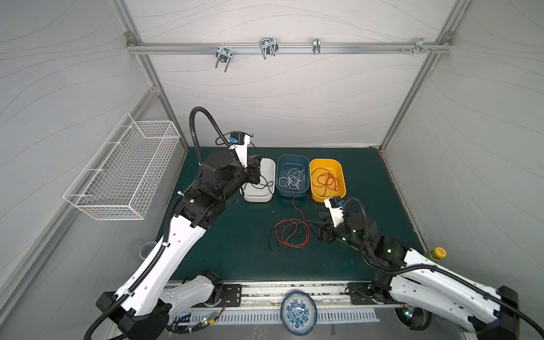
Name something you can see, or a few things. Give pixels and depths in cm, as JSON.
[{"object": "red cable in yellow bin", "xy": [321, 176], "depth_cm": 110.0}, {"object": "white cable tangle", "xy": [294, 175], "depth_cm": 106.7}, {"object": "blue plastic bin", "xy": [292, 176], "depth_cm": 106.2}, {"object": "blue white patterned plate", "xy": [299, 313], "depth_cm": 70.9}]
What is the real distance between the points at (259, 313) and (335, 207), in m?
0.458
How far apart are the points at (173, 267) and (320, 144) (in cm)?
99.8
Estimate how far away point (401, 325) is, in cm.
70.0
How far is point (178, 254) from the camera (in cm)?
41.1
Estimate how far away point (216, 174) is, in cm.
43.5
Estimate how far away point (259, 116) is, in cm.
109.1
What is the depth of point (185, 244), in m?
0.416
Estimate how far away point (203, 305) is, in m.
0.725
